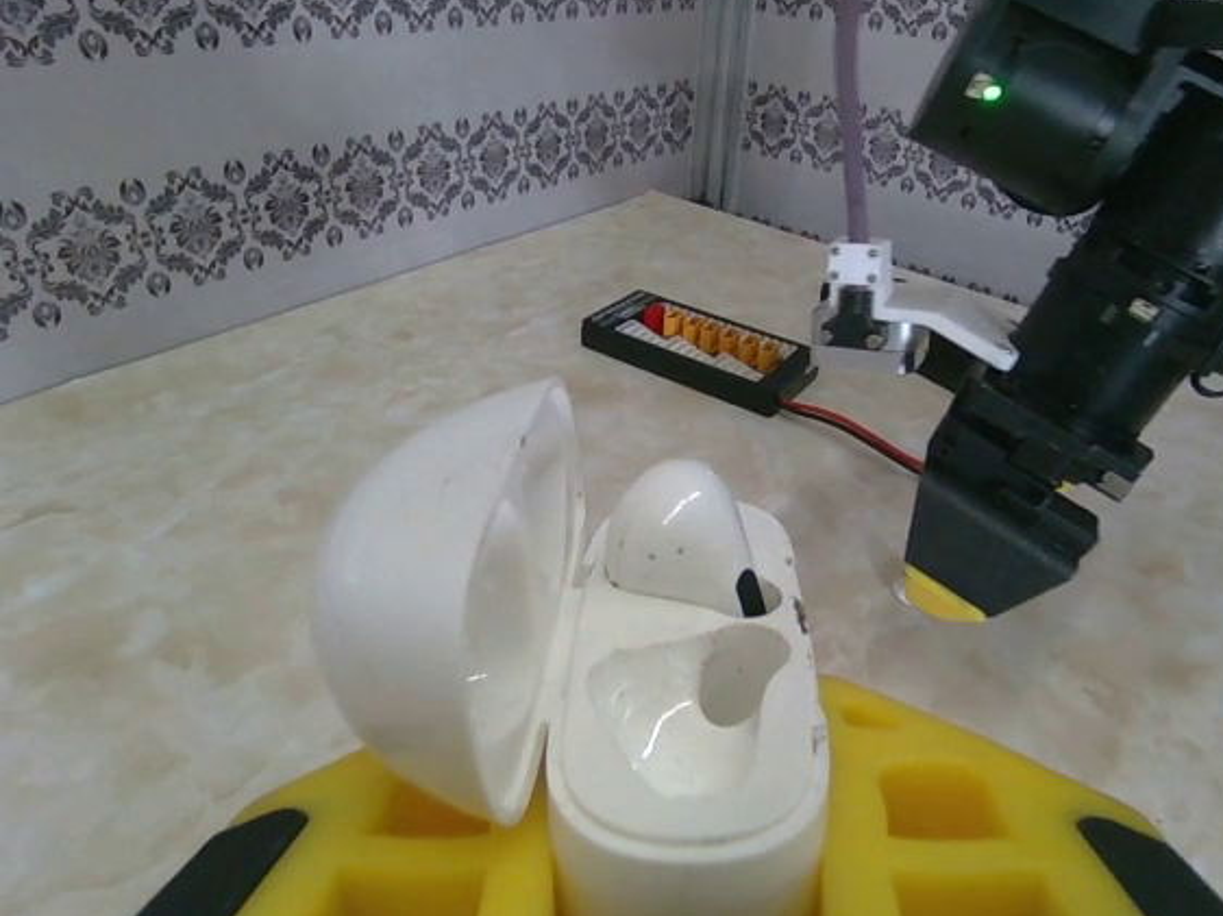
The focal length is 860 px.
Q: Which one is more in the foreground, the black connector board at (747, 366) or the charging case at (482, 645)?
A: The charging case.
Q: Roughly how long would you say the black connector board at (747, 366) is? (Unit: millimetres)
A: ~147 mm.
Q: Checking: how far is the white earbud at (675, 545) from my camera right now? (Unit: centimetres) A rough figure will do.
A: ~8 cm.
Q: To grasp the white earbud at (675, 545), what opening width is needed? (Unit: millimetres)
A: ~13 mm.
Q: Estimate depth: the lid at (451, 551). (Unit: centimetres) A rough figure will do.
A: ~6 cm.
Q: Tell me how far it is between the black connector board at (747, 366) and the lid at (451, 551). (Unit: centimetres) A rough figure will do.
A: ~47 cm.
